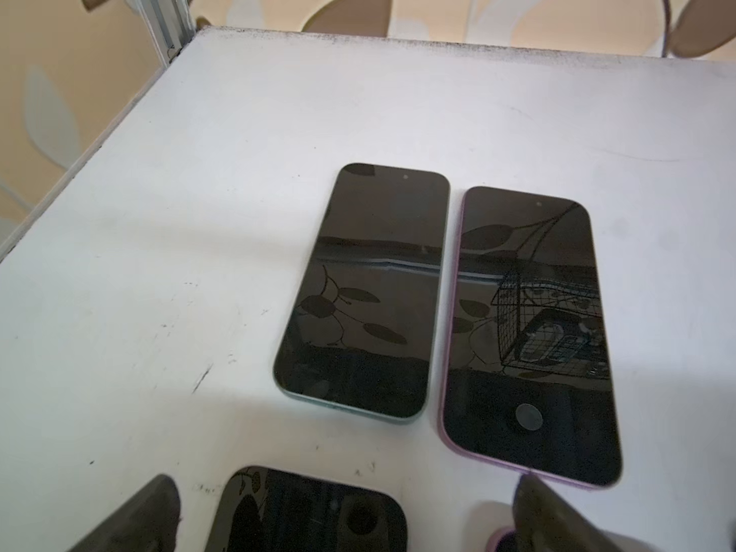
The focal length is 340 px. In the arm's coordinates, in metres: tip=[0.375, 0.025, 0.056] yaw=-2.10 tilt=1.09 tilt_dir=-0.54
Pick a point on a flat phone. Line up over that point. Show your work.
Flat phone: pixel (299, 539)
Where the gripper would land: (346, 507)
Gap right in the picture ≈ -0.017 m
Gap up in the picture ≈ -0.009 m
Picture right, in the arm's axes = (cos(yaw), sin(yaw)) = (cos(-2.10), sin(-2.10)) = (-0.505, -0.863)
Picture up, in the arm's axes = (-sin(yaw), cos(yaw)) = (0.863, -0.505)
Move = gap right × picture right + gap up × picture up = -0.017 × (-0.505, -0.863) + (-0.009) × (0.863, -0.505) = (0.001, 0.019) m
Goal = tip + move = (0.375, 0.025) + (0.001, 0.019) = (0.376, 0.044) m
Distance to move = √(0.001² + 0.019²) = 0.019 m
Lined up to begin with (within 0.02 m)? 0.019 < 0.02, so yes
